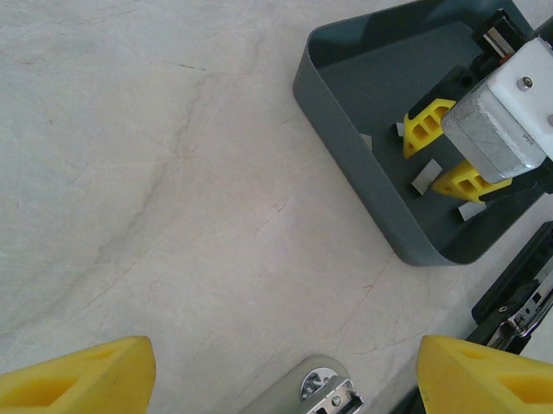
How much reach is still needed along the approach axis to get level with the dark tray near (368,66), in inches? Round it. 10
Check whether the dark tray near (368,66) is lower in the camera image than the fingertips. no
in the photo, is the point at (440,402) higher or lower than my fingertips lower
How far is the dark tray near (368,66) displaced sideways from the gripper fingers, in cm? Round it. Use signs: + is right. 7
